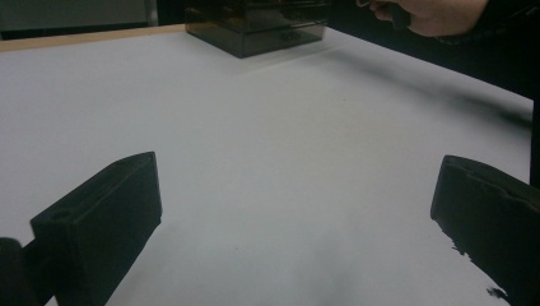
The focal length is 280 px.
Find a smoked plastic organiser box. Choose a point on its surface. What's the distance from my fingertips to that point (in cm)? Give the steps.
Where the fingertips would meet: pixel (293, 171), depth ~ 11.4 cm
Smoked plastic organiser box: pixel (250, 27), depth ~ 38.9 cm
Forward = object depth - fingertip depth = 38.9 - 11.4 = 27.5 cm
Right of the fingertips ~ -3.8 cm
Down from the fingertips ~ -18.5 cm
Straight-line distance = sqrt(forward**2 + right**2 + down**2) = sqrt(27.5**2 + (-3.8)**2 + (-18.5)**2) = 33.4 cm
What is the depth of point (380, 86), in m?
0.406
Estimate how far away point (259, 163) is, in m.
0.229
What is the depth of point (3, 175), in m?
0.181
